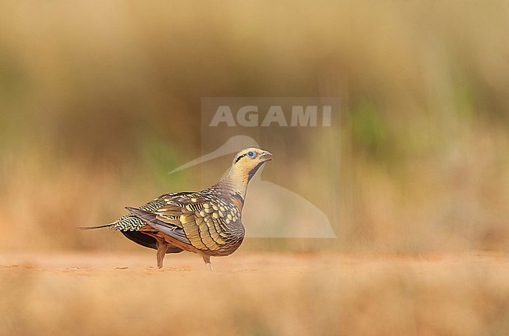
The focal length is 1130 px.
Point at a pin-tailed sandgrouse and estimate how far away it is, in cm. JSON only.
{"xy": [195, 215], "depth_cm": 167.3}
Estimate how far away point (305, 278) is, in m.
1.630
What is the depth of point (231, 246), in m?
1.702
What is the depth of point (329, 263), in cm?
167.4
